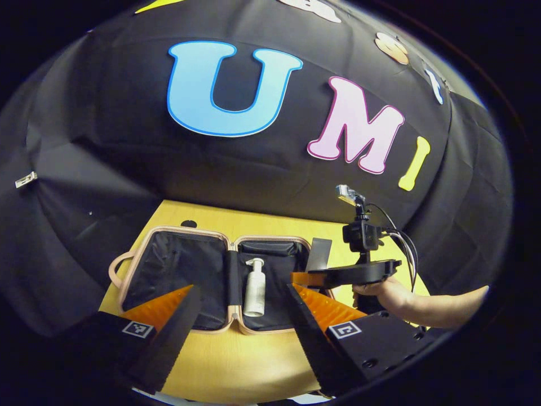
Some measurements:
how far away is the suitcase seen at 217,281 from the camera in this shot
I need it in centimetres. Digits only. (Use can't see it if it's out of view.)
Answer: 35.2
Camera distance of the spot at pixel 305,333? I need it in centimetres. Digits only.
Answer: 8.2
